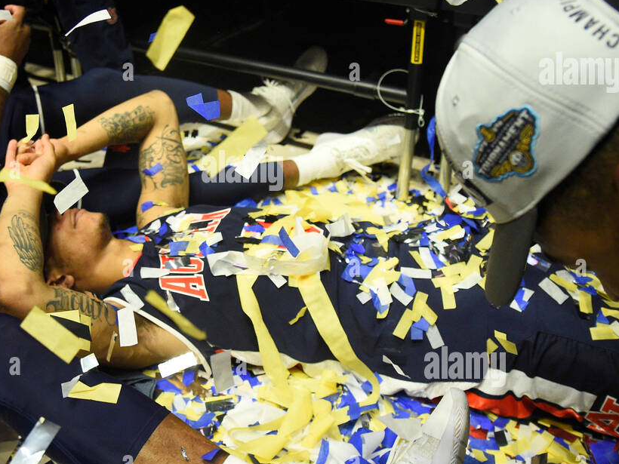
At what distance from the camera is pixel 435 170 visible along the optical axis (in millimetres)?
2178

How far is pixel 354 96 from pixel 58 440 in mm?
2066

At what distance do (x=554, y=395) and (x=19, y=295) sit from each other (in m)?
1.12

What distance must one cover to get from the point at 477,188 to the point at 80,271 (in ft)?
3.38

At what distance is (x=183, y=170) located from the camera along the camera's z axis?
5.86 feet

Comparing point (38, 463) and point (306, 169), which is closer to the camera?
point (38, 463)

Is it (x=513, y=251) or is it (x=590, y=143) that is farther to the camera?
(x=513, y=251)

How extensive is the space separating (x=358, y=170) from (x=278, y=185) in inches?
11.8

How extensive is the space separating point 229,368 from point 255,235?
32 cm

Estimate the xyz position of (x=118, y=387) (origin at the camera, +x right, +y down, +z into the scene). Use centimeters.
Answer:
(-37, 30, 116)

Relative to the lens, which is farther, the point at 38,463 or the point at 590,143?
the point at 38,463

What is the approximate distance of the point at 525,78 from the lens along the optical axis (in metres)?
0.73

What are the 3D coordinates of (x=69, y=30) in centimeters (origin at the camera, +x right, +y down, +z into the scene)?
(-86, -72, 211)

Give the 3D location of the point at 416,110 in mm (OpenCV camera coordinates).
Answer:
(332, -385, 1982)

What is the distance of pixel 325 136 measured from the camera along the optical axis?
2.17 metres

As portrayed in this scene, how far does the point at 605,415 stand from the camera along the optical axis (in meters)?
1.31

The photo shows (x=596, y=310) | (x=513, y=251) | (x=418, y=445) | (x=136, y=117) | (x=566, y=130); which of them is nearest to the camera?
(x=566, y=130)

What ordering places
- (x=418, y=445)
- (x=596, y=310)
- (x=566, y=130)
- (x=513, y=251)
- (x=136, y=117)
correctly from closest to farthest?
(x=566, y=130)
(x=513, y=251)
(x=418, y=445)
(x=596, y=310)
(x=136, y=117)

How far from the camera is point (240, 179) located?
1.90 metres

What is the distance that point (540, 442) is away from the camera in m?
1.35

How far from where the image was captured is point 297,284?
137cm

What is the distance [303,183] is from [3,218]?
3.09 feet

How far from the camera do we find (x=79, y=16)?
2083 millimetres
